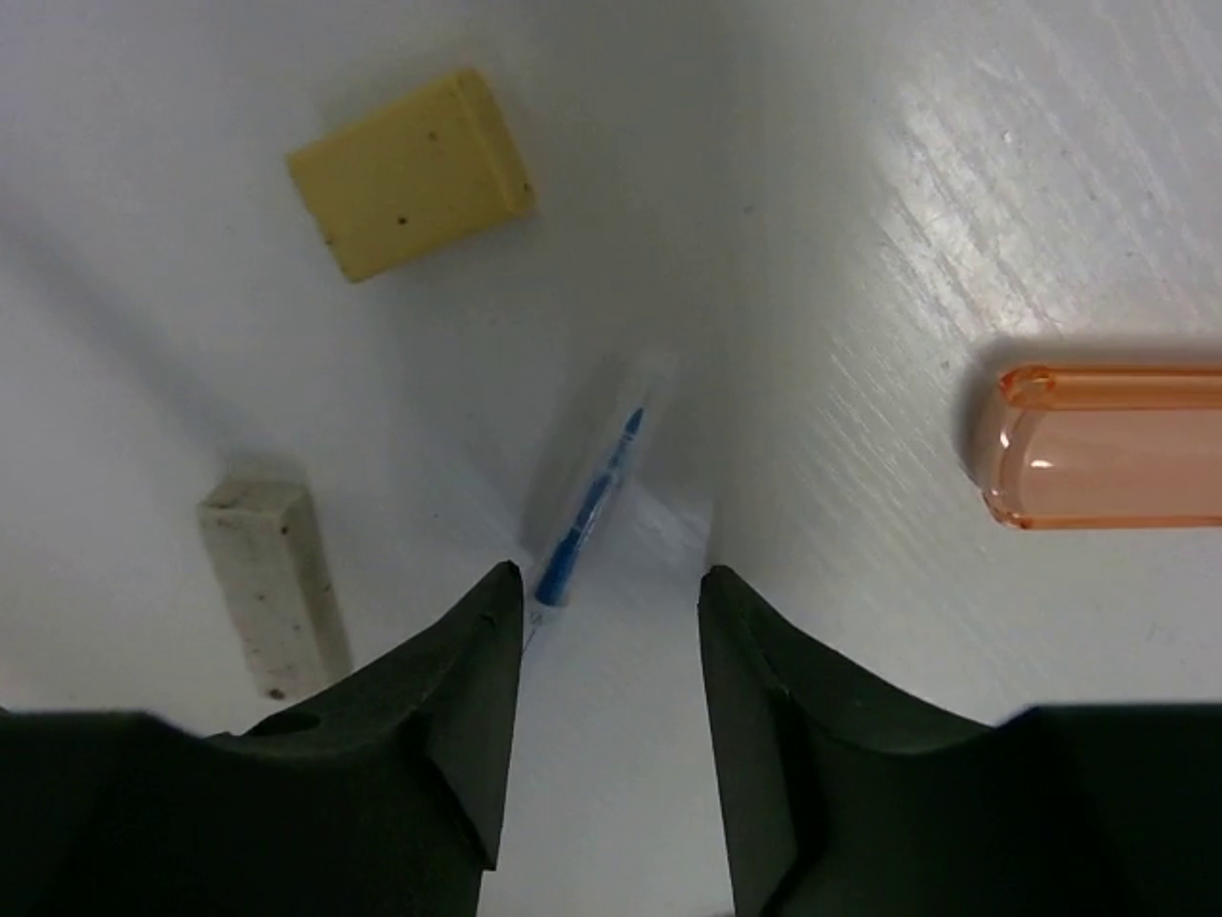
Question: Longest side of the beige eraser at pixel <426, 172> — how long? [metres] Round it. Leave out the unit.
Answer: 0.03

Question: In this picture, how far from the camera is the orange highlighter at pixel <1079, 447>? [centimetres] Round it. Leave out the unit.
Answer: 12

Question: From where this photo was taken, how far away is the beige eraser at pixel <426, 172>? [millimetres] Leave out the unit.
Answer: 114

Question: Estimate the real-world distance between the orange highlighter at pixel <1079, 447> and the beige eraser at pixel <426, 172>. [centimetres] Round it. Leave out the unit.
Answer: 11

